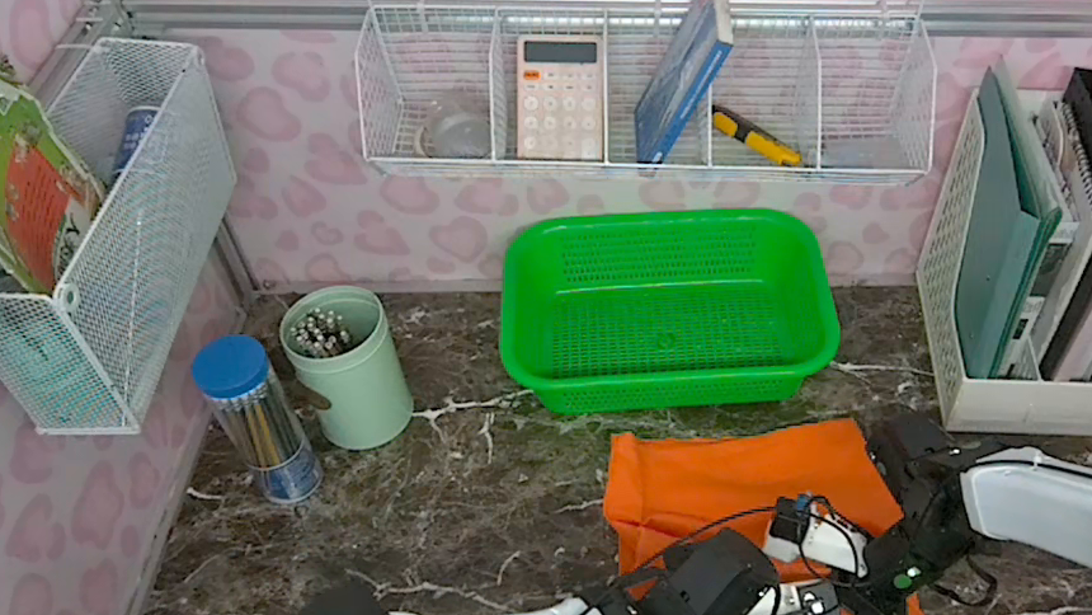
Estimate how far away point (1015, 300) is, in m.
0.928
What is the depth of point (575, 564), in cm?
98.6
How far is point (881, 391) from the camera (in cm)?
112.4
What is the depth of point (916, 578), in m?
0.822
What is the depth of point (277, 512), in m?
1.026
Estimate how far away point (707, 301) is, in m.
1.216
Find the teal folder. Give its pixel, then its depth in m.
(1011, 235), 0.882 m
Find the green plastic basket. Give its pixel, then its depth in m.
(620, 310), 1.208 m
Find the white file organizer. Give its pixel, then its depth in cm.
(1039, 259), 88.3 cm
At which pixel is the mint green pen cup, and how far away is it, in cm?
(340, 333), 95.6 cm
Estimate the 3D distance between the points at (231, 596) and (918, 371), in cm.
80.3
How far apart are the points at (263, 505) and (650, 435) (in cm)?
42.9
